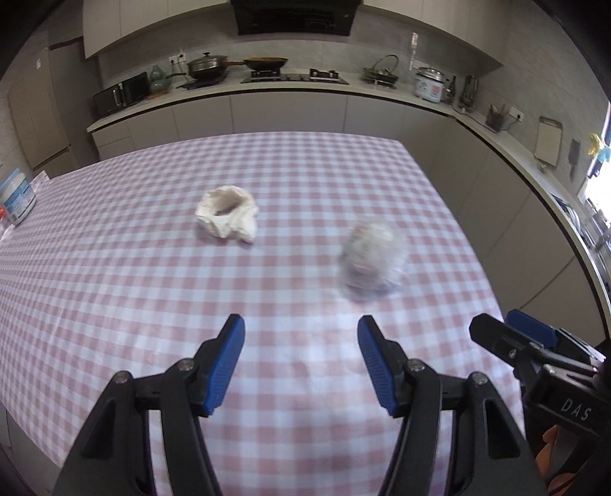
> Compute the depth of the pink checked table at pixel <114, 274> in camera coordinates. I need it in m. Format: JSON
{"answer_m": 0.23}
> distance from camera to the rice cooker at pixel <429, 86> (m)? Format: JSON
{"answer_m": 1.15}
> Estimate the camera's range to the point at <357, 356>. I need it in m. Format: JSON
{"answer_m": 0.19}
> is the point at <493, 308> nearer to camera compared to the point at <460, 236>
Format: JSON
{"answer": true}
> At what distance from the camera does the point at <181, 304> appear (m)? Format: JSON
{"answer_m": 0.22}
